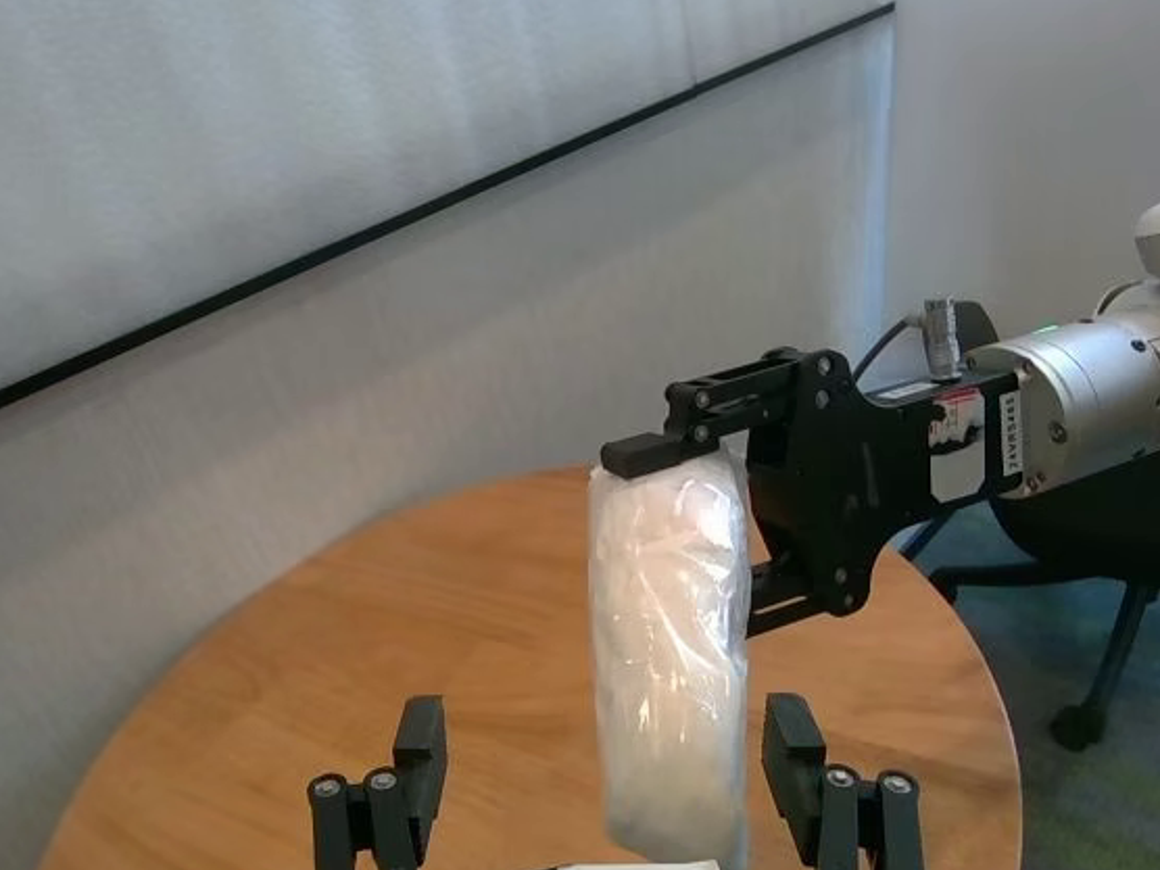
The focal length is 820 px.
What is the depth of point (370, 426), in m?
0.76
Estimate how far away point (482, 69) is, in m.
0.72
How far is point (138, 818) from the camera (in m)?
0.53
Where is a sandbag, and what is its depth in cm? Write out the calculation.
Position in the image: (672, 666)
Endpoints: (593, 662), (747, 662)
Span in pixels = 747 - 593 = 154 px
Physical span ≈ 3.8 cm
Depth = focal length × physical span / span in pixels = 820 × 3.8 / 154 = 20.2 cm
